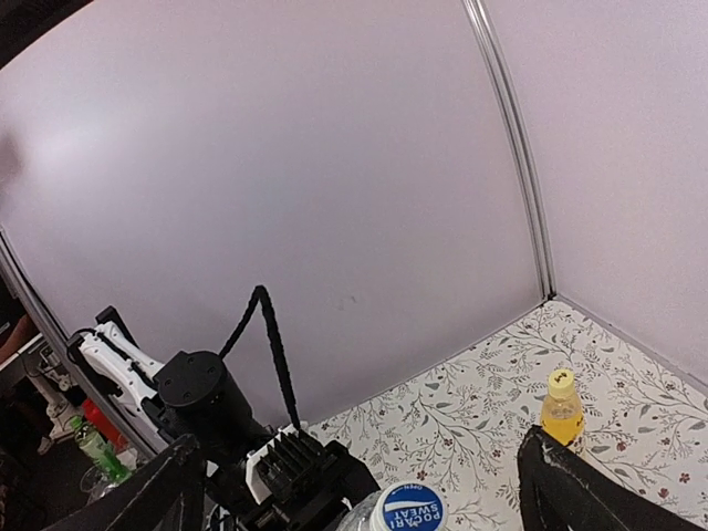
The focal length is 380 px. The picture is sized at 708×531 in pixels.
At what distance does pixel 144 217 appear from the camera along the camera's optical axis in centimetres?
59.6

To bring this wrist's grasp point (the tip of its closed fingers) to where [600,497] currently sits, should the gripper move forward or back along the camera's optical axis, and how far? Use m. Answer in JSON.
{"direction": "back", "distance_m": 0.039}

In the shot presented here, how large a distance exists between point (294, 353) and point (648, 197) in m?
0.705

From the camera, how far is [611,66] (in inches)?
16.06

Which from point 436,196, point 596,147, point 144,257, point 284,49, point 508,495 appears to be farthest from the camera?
point 436,196

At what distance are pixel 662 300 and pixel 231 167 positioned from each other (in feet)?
2.539

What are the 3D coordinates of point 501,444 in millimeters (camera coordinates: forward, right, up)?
(535, 238, -293)

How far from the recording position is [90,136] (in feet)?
1.718

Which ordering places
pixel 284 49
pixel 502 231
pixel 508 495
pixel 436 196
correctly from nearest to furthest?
pixel 508 495, pixel 284 49, pixel 436 196, pixel 502 231

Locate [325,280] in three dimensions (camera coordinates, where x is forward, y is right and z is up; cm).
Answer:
(71.5, -5.6, -3.2)

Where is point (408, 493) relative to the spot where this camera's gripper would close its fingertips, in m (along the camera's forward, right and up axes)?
(0.038, 0.020, -0.040)

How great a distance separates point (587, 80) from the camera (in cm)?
46.6

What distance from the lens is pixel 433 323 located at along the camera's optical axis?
0.806 meters

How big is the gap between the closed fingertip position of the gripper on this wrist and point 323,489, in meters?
0.168

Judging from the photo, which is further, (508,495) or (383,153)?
(383,153)

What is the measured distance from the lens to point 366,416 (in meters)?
0.713

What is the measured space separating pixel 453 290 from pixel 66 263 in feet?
2.602

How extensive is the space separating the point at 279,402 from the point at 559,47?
872 millimetres

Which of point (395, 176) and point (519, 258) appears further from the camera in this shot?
point (519, 258)

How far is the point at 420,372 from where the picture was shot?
2.749 ft

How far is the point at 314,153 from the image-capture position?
2.089ft

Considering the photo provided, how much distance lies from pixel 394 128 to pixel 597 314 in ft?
1.895

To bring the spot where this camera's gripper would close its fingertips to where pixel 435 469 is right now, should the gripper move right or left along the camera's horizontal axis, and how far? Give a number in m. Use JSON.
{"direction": "right", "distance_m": 0.129}

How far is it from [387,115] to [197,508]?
0.661 m

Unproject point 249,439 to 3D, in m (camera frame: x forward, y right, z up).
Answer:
(0.267, -0.083, -0.138)

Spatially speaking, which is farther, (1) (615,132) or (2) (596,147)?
(2) (596,147)

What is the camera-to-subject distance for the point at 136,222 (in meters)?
0.595
